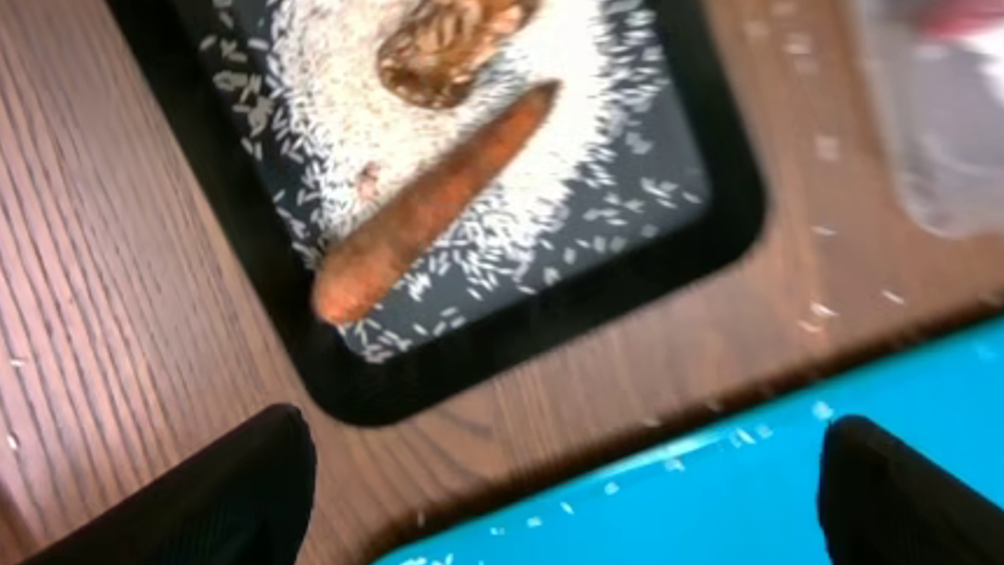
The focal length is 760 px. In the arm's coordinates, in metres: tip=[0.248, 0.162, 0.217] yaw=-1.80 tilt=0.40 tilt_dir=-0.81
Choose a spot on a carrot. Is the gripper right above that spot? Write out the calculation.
Carrot: pixel (367, 264)
Where the gripper would land: (446, 202)
Gap right in the image ≈ -0.029 m
Gap up in the image ≈ -0.022 m
Image right, in the arm's axes = (cos(yaw), sin(yaw)) = (cos(-1.80), sin(-1.80)) = (-0.227, -0.974)
Image up, in the arm's axes = (-sin(yaw), cos(yaw)) = (0.974, -0.227)
Move = gap right × image right + gap up × image up = -0.029 × (-0.227, -0.974) + (-0.022) × (0.974, -0.227) = (-0.015, 0.033) m
Target = tip + move = (0.248, 0.162) + (-0.015, 0.033) = (0.233, 0.195) m
Length of the move = √((-0.015)² + 0.033²) = 0.036 m
Lined up (within 0.02 m)? 0.036 ≥ 0.02, so no
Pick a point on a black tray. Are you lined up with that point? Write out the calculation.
Black tray: pixel (367, 395)
Where the gripper would land: (446, 202)
Gap right in the image ≈ -0.031 m
Gap up in the image ≈ -0.076 m
Image right, in the arm's axes = (cos(yaw), sin(yaw)) = (cos(-1.80), sin(-1.80)) = (-0.227, -0.974)
Image up, in the arm's axes = (-sin(yaw), cos(yaw)) = (0.974, -0.227)
Move = gap right × image right + gap up × image up = -0.031 × (-0.227, -0.974) + (-0.076) × (0.974, -0.227) = (-0.067, 0.047) m
Target = tip + move = (0.248, 0.162) + (-0.067, 0.047) = (0.181, 0.209) m
Length of the move = √((-0.067)² + 0.047²) = 0.082 m
Lined up (within 0.02 m)? 0.082 ≥ 0.02, so no
